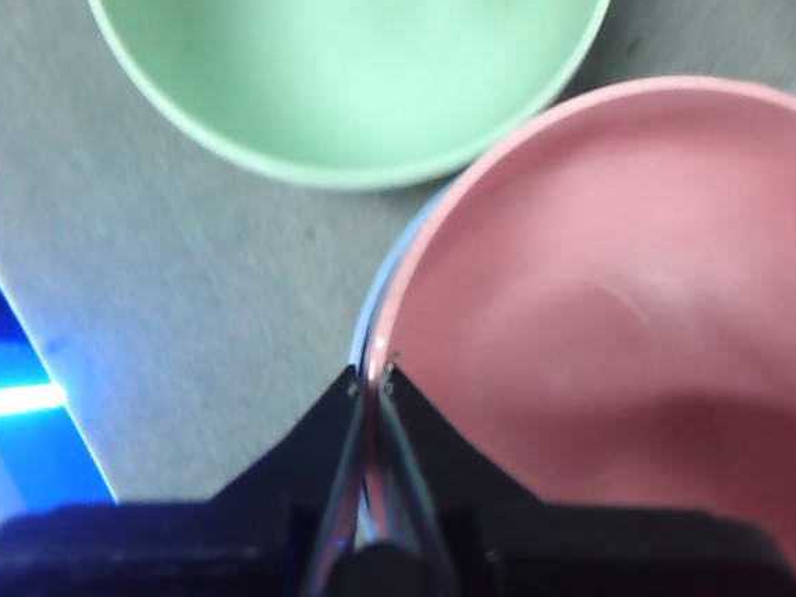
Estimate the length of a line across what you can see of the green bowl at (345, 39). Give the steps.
Physical size ~ 12.2 cm
Edge pixels: (117, 59), (580, 59)
Size in the image = 580 - 117 = 463 px
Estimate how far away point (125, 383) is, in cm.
23.4
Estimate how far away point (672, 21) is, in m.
0.246
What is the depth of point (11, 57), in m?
0.236
